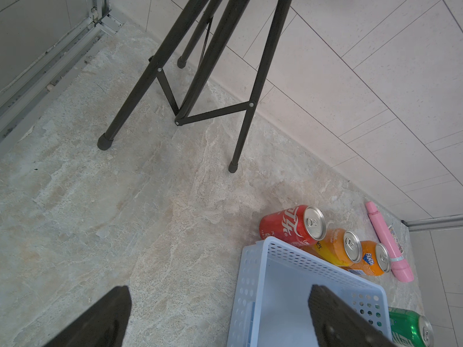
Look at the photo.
how far is the red can seen at (297, 224) in front of gripper along the direction its pointing
In cm, please. Round it.
Answer:
19 centimeters or so.
Left or right: where is the light-blue perforated plastic basket seen at (279, 271) relative to the jaws?
Answer:
right
What is the projected distance from the fingertips to the light-blue perforated plastic basket seen at (279, 271) along the approach direction (cm)? Round it.
Answer:
21 centimeters ahead.
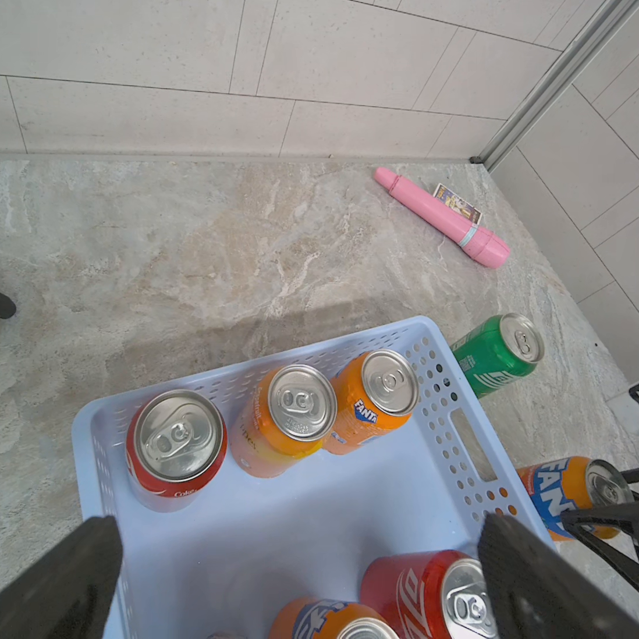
how far is the green can seen at (499, 354) in front of gripper along the direction its pointing
In cm, please. Round it.
Answer:
26 centimeters or so.
Left or right: where is the green can seen at (499, 354) relative to the jaws?
Answer:
right
What is the projected distance from the fingertips to the red Coca-Cola can seen at (176, 429) along the approach direction (cm)? Round it.
Answer:
12 centimeters ahead.
